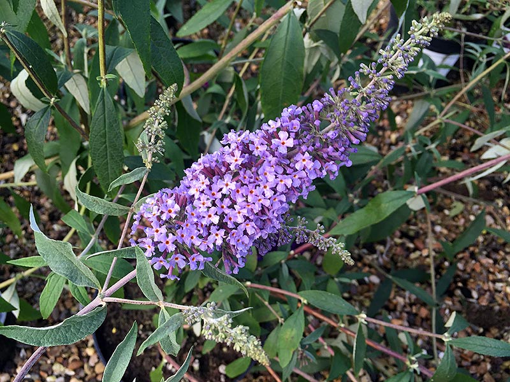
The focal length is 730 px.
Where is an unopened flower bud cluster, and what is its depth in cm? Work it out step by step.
Position in the image: (225, 332)
Opposite edges: (188, 309), (268, 358)
Size in the image = sqrt((268 - 188)^2 + (358 - 309)^2) = 94 px
Actual size ≈ 4.4 cm
Distance from the camera = focal length * actual size / size in the image = 730 * 4.4 / 94 = 34.2 cm
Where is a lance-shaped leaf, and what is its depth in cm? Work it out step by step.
Position in the image: (283, 68)
Opposite edges: (271, 118), (293, 12)
Size in the image = sqrt((293 - 271)^2 + (118 - 12)^2) = 108 px
Actual size ≈ 7.1 cm
Distance from the camera = focal length * actual size / size in the image = 730 * 7.1 / 108 = 48.0 cm
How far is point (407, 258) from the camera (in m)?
0.713
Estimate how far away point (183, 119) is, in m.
0.553
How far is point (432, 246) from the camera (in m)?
0.698
